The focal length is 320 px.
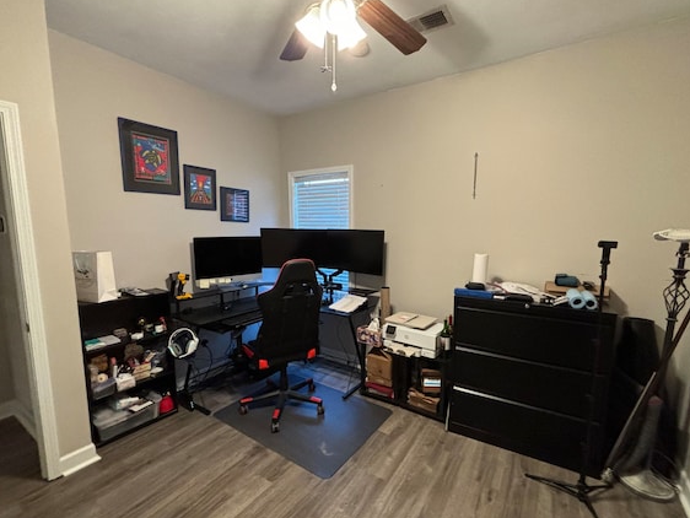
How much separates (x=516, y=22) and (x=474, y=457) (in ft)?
8.95

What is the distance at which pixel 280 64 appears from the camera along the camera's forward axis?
2444 mm

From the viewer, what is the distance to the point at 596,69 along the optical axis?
6.88 ft

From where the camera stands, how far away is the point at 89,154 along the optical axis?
233 cm

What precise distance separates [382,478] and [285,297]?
4.23 ft

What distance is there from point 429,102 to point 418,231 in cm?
109

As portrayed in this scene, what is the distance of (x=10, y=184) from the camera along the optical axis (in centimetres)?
169

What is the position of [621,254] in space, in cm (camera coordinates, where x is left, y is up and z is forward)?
(-185, 2, 209)

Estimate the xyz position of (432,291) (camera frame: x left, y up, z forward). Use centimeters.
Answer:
(-79, -30, 285)

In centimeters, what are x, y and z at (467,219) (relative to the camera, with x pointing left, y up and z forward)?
(-102, 33, 265)

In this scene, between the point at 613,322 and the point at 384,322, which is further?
the point at 384,322

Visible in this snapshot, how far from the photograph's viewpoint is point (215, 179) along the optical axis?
311 cm

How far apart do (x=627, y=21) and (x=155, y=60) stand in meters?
3.15

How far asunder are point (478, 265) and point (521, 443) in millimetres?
1241

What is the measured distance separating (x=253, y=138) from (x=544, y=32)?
2.63 metres

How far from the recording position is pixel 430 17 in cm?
187

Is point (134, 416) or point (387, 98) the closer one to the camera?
point (134, 416)

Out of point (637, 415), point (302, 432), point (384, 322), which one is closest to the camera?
point (637, 415)

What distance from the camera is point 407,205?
9.64 feet

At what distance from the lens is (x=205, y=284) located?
114 inches

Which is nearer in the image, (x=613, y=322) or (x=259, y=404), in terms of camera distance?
(x=613, y=322)

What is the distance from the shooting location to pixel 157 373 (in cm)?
245

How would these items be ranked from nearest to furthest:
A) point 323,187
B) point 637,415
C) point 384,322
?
point 637,415 → point 384,322 → point 323,187
